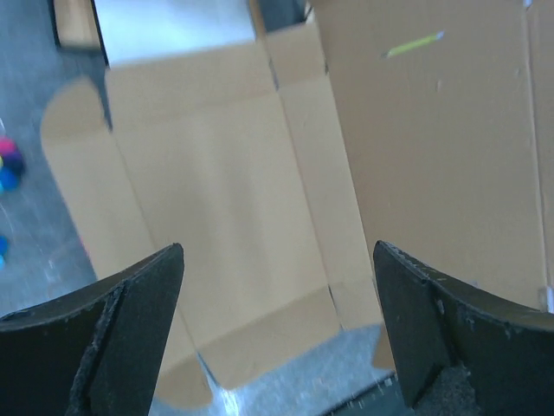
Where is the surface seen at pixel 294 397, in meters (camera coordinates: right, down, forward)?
(0.016, 0.234, 0.419)

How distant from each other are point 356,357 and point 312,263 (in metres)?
0.15

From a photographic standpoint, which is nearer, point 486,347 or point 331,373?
point 486,347

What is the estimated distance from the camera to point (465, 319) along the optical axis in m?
0.08

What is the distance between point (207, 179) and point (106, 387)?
34.3 centimetres

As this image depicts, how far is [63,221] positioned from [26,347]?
346 millimetres

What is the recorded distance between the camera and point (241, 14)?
1.631 ft

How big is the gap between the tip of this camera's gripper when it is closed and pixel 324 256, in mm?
351

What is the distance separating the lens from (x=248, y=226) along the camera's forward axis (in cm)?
44.6

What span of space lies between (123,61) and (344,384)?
49.3 cm

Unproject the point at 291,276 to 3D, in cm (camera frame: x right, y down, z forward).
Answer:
(1.3, 9.1, 46.1)

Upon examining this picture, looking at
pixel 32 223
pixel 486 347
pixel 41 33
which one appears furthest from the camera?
pixel 41 33

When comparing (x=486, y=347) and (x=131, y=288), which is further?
(x=131, y=288)

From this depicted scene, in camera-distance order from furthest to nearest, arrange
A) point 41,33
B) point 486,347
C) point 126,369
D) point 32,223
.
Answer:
point 41,33 → point 32,223 → point 126,369 → point 486,347

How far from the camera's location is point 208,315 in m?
0.40

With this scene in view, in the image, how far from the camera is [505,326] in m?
0.06

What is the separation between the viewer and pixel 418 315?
0.10 metres

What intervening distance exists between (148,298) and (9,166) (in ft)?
1.04

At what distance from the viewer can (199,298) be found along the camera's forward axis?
15.62 inches

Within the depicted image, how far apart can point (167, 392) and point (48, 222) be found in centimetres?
21.6

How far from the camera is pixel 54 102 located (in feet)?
1.21

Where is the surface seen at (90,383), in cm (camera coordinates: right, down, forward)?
(-4.5, 4.1, 7.8)

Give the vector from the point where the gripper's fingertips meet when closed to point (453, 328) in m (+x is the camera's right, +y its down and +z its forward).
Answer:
(0.043, 0.010, -0.068)

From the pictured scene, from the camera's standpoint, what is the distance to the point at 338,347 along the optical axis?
1.534 ft

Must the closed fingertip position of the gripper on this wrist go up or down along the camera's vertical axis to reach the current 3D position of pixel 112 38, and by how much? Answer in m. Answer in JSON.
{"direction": "up", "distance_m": 0.218}

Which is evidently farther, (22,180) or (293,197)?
(293,197)

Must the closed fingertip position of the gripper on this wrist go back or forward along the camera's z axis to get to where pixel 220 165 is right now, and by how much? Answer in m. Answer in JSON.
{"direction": "forward", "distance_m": 0.270}
